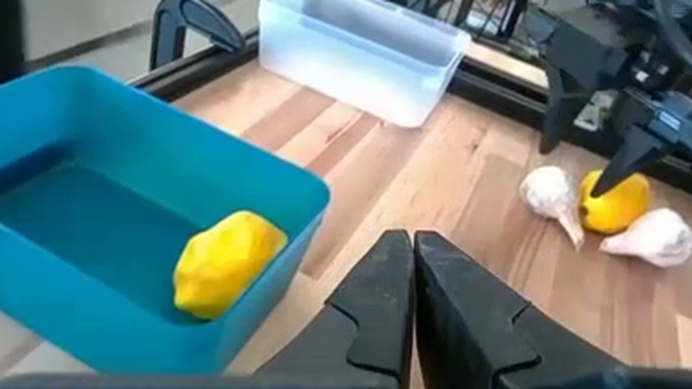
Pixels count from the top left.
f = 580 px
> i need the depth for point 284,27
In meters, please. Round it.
Point 284,27 sits about 0.51 m away.
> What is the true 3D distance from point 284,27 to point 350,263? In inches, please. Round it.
It comes to 10 in.
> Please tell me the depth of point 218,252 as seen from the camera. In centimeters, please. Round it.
28 cm, roughly.
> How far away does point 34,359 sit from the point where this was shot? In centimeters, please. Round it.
Close to 27 cm.
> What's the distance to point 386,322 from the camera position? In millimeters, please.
About 70 mm.
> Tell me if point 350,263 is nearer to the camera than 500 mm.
Yes.
